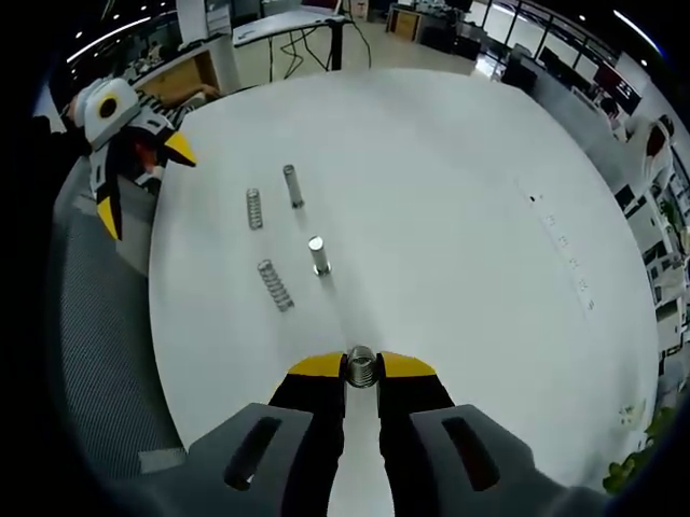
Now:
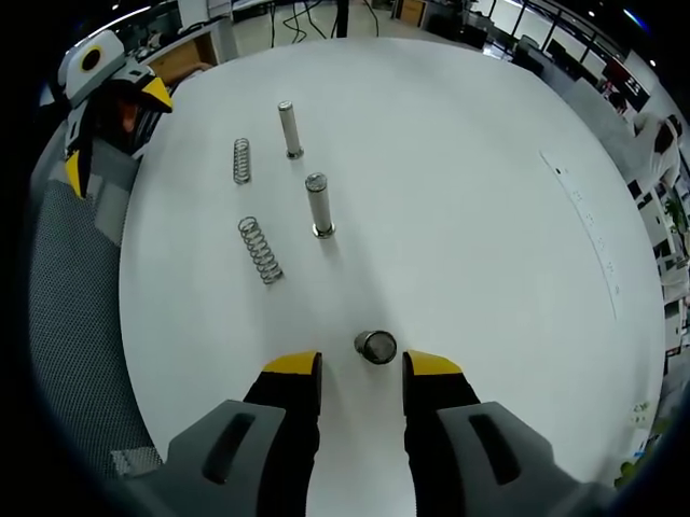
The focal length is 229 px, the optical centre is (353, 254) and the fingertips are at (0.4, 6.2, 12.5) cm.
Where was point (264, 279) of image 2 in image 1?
[279, 307]
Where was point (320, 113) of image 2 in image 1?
[318, 162]
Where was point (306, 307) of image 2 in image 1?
[312, 328]
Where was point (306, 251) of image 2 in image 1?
[310, 284]
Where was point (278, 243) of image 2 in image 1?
[288, 279]
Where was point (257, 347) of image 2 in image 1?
[275, 358]
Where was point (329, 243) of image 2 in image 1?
[327, 280]
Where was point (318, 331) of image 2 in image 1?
[321, 345]
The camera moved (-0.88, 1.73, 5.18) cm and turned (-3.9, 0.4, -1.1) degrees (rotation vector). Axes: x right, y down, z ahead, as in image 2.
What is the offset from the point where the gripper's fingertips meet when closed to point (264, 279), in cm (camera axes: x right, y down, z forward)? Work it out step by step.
In image 1: (279, 307)
Lens distortion: small
Corrected for the turn = (279, 307) rotated by (3.9, -0.4, 1.1) degrees = (277, 289)
Parallax in x = 277 - 264 = 13 px
Pixels from centre = 277 - 353 = -76 px
Depth = (focal length * move right - pixels from centre * move ahead) / parallax = (229 * (-0.88) - (-76) * 5.18) / 13 = (-201.52 - (-393.68)) / 13 = 192.16 / 13 = 14.8 cm
Right of the camera ≈ -6.1 cm
Down from the camera ≈ 1.7 cm
From the fingertips = (right, down, depth) - fingertips = (-6.1, 1.7, 14.8) - (0.4, 6.2, 12.5) = (-6.5, -4.5, 2.3) cm
Between the fingers? no
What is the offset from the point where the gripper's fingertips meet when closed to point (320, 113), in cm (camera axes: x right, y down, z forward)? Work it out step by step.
In image 1: (318, 162)
Lens distortion: too large to triangulate
Estimated depth ≈ 22.2 cm
Right of the camera ≈ -3.7 cm
Down from the camera ≈ -15.9 cm
From the fingertips = (right, down, depth) - fingertips = (-3.7, -15.9, 22.2) - (0.4, 6.2, 12.5) = (-4.1, -22.1, 9.7) cm
Between the fingers? no
